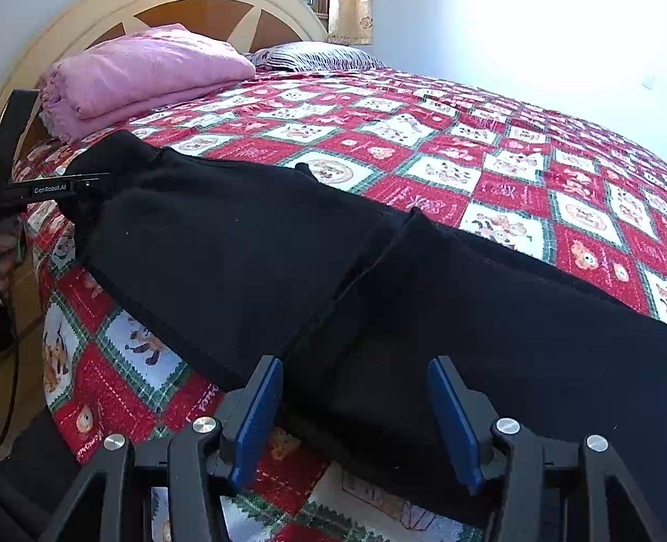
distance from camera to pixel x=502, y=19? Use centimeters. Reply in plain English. I'd say 145.6 cm.
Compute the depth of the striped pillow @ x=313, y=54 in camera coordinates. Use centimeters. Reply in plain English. 111.0 cm or so.
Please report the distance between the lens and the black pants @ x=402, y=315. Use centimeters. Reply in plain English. Estimated at 14.8 cm.
